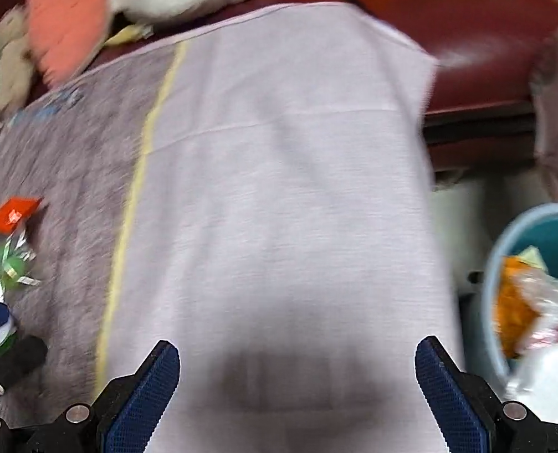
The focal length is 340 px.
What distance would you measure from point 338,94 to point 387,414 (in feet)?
0.934

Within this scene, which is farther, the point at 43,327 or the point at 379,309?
the point at 43,327

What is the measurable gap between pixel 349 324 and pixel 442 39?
0.503 meters

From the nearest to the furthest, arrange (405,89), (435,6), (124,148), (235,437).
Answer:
1. (235,437)
2. (124,148)
3. (405,89)
4. (435,6)

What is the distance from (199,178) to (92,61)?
2.231 feet

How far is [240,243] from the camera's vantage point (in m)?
0.262

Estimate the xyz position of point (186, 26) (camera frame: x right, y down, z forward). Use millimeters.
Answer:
(-181, -386, 558)

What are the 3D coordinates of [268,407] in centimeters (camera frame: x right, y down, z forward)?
(-0.8, 11.8, 20.0)

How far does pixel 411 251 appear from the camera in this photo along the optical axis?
0.228 metres

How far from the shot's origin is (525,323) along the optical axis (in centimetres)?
24.6

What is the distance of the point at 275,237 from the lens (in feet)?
0.847

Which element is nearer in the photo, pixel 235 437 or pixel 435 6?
pixel 235 437

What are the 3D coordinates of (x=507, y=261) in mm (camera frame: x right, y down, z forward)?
(212, 29, 263)

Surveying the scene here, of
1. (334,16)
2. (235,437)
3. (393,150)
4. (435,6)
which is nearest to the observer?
(235,437)

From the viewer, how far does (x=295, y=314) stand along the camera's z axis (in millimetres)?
226

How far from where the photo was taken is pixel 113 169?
0.350 meters

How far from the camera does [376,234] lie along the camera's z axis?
0.240m

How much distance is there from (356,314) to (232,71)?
0.311 metres

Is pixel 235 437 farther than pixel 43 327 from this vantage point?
No

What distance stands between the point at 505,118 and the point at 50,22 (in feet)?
3.477

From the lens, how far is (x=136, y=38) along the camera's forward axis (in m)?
0.598

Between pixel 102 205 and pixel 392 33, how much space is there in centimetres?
46.5

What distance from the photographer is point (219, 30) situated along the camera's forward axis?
0.439 m
